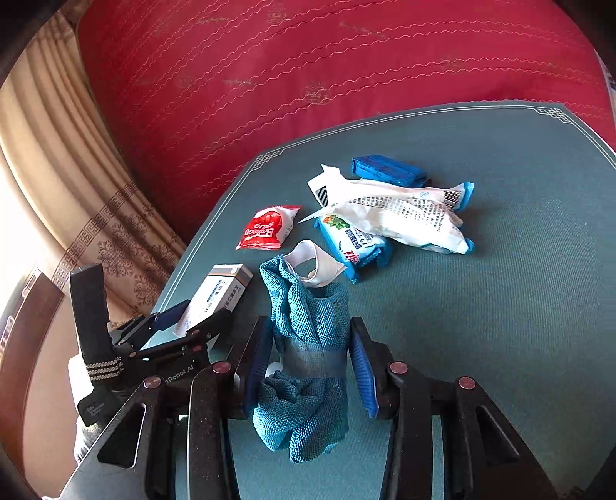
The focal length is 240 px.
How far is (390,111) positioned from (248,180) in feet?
1.118

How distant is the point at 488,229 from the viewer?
160 millimetres

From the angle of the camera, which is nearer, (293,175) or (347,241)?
(347,241)

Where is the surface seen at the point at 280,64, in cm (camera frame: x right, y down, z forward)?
(-6.4, -44.7, 40.1)

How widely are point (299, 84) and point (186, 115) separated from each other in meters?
0.358

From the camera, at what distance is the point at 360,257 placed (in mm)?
187

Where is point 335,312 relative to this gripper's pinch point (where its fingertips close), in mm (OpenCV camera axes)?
(11, -13, -25)

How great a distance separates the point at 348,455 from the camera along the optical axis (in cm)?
10.9

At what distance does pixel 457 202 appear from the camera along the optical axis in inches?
6.22

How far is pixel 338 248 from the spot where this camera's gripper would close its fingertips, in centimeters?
8.8

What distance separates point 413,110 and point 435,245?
36.3cm

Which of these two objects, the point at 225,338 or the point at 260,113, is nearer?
the point at 225,338

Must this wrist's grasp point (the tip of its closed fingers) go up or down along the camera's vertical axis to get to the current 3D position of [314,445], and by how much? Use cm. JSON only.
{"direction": "down", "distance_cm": 3.9}

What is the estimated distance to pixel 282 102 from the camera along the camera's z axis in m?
0.473

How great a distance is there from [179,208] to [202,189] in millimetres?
174

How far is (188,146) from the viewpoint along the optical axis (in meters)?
0.615

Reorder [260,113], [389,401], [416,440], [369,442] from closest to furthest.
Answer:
[416,440] < [389,401] < [369,442] < [260,113]

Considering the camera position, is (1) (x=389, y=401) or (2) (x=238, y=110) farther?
(2) (x=238, y=110)

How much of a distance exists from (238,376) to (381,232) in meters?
0.148

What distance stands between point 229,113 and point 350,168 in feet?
1.399

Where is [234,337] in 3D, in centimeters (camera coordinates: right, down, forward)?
(-7.1, 7.4, 21.2)

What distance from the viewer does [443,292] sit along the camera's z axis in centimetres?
15.2

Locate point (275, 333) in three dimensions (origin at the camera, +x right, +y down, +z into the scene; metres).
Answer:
(-0.016, 0.035, 0.110)

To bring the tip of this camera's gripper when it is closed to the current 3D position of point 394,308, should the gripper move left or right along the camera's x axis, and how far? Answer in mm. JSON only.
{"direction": "right", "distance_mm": 61}

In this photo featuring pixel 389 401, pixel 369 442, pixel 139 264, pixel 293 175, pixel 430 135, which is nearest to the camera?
pixel 389 401

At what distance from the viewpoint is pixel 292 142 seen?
0.519m

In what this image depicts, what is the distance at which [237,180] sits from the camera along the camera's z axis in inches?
19.46
